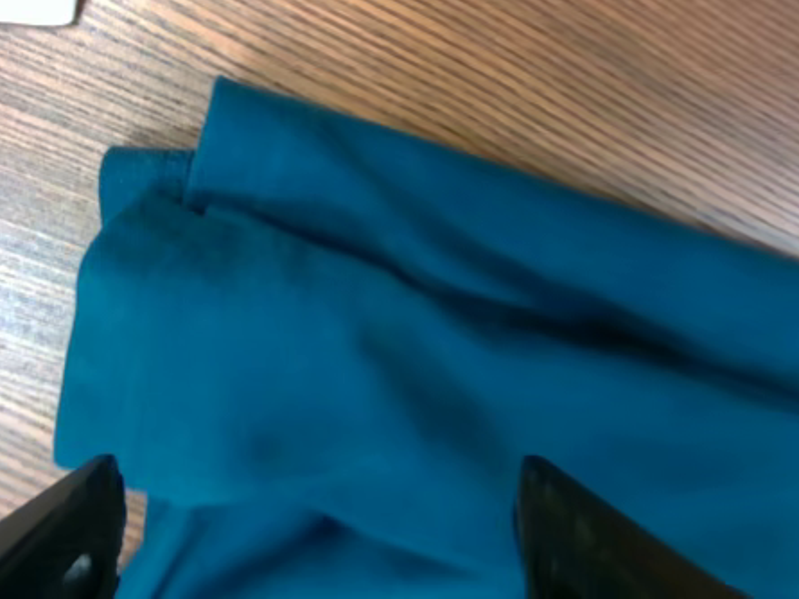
How far is the blue garment at (381,318) from me, looking through this camera?
[A] 15.5 centimetres
[B] 32.0 centimetres
[C] 66.2 centimetres
A
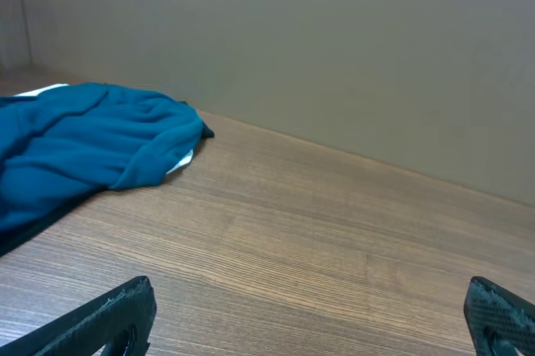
How far is the blue garment at (92,137) from me, looking through this camera?
[A] 36.7 centimetres
[B] 19.2 centimetres
A
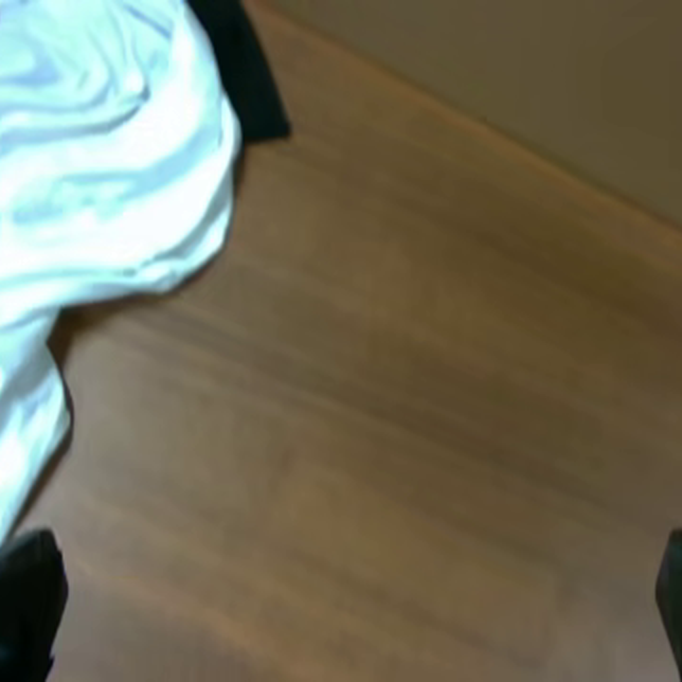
How far is the white garment at (0,135) from me, looking through this camera?
[A] 31.1 centimetres
[B] 57.6 centimetres
A
